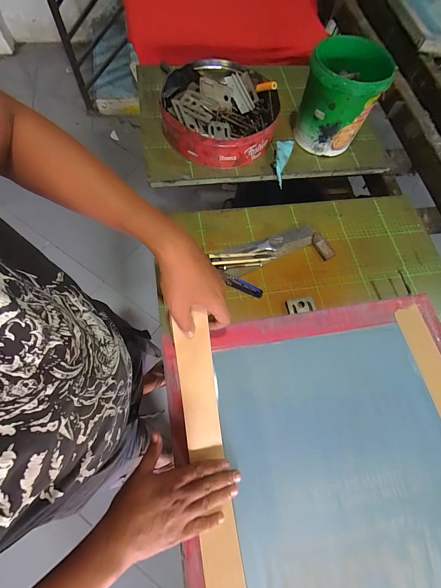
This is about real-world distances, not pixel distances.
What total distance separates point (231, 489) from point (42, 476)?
22.9 cm

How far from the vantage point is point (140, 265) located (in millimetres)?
1442

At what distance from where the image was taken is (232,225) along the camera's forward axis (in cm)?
54.8

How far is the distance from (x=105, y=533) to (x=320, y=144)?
77.7 cm

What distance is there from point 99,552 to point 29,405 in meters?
0.204

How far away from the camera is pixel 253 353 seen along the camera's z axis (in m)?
0.423

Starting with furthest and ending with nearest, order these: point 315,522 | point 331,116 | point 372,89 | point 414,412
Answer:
point 331,116, point 372,89, point 414,412, point 315,522

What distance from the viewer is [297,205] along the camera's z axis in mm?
584

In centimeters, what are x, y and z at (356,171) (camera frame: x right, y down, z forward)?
(32.4, -29.2, 63.2)

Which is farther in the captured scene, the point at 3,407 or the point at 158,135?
the point at 158,135

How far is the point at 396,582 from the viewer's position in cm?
32.9

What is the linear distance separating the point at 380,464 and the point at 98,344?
417 mm

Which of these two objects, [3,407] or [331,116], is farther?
[331,116]

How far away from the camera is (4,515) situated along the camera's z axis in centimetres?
20.4

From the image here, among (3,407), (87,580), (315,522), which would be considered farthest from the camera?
(315,522)

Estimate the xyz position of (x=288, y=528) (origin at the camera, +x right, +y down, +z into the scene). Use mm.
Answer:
(89, 309, 348)

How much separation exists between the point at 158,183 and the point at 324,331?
456 mm

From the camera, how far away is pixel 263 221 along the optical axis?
1.828 ft

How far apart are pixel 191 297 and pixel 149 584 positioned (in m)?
1.614

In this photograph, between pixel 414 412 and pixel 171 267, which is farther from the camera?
pixel 414 412

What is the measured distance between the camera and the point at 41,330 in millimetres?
222

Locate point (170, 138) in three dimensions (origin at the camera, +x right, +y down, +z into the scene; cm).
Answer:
(-11.0, -34.4, 58.7)

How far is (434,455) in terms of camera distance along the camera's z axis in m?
0.382
